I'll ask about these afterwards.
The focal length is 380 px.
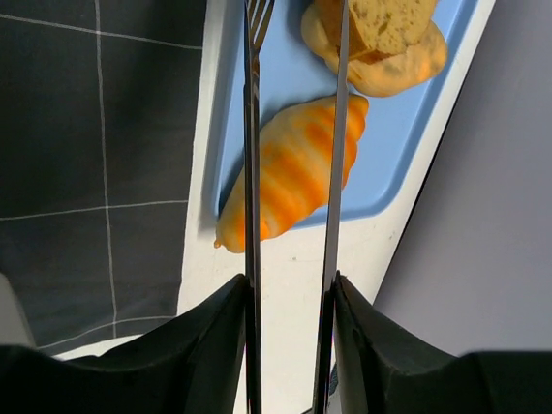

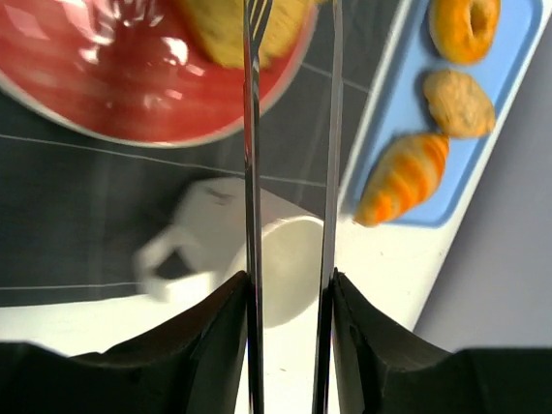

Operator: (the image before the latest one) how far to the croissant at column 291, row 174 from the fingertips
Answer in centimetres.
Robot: 11.9 cm.
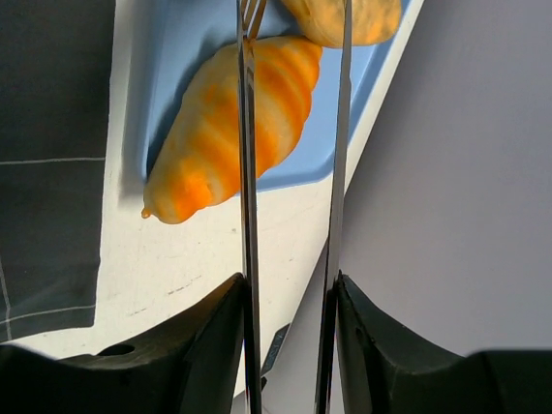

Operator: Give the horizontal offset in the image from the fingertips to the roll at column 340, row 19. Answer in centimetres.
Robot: 2.5 cm to the right.
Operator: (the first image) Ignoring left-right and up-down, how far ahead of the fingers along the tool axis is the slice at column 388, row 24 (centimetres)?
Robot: 15.1 cm.
